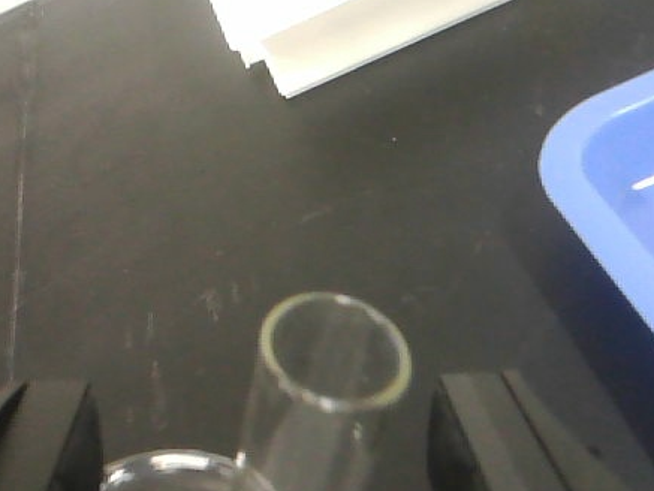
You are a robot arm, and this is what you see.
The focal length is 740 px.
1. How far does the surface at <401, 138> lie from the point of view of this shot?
approx. 336 millimeters
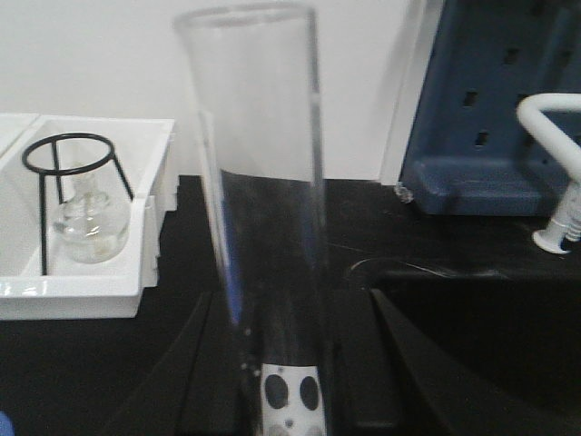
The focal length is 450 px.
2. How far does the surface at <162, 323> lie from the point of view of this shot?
approx. 431 millimeters
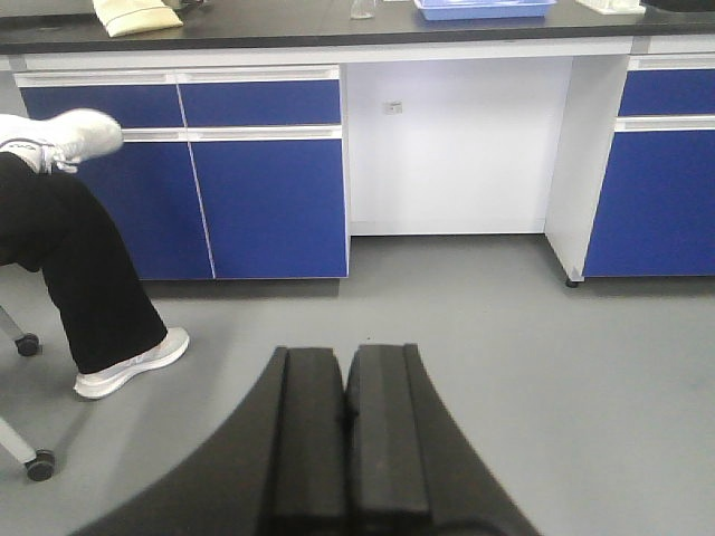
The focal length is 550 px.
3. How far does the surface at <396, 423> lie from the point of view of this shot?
approx. 86 millimeters
